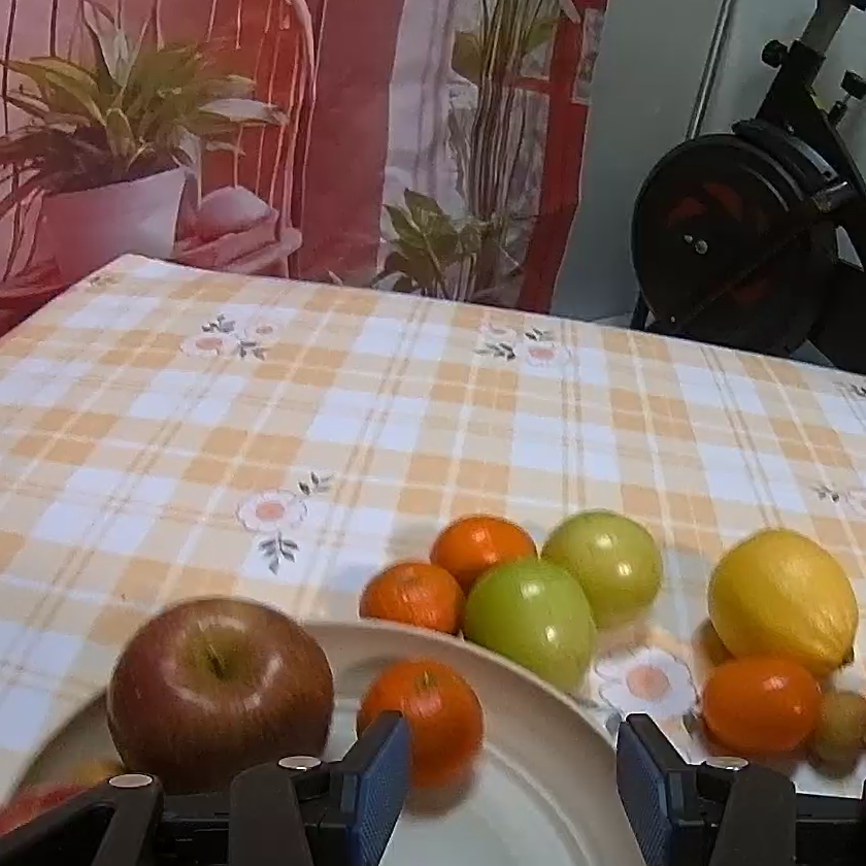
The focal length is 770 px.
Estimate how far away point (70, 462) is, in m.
0.339
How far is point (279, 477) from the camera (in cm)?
35.4
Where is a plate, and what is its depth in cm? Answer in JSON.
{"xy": [523, 857], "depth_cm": 22.0}
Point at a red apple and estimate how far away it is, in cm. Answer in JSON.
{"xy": [219, 689], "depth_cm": 18.9}
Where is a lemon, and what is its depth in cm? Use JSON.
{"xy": [780, 596], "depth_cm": 26.9}
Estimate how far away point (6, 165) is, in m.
0.449
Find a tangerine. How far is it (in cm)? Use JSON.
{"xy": [431, 694], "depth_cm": 22.4}
